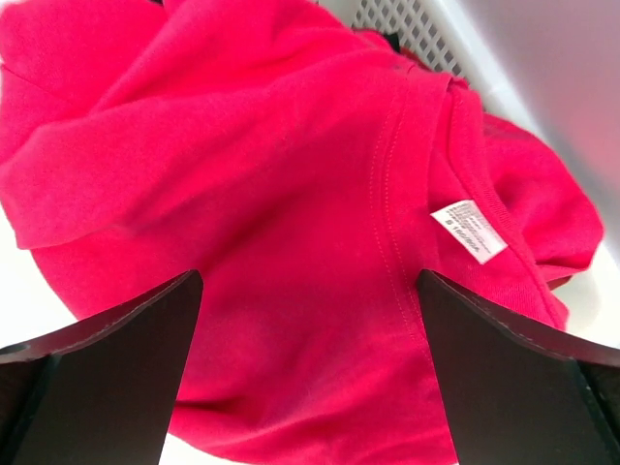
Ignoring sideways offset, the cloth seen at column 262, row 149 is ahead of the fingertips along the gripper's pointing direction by 38 millimeters.
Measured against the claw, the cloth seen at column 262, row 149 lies left.
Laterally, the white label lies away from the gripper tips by 63 millimeters to the right.
